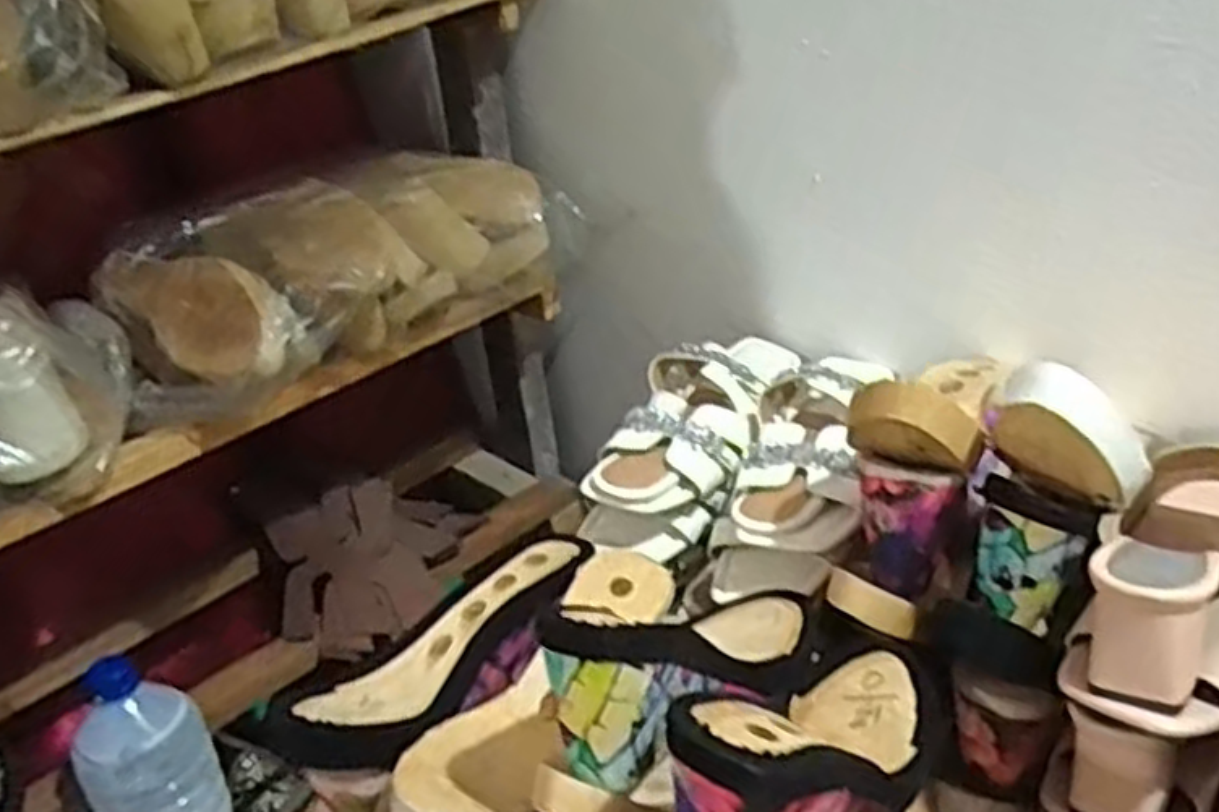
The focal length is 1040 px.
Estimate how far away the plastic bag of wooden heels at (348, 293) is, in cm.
86.9
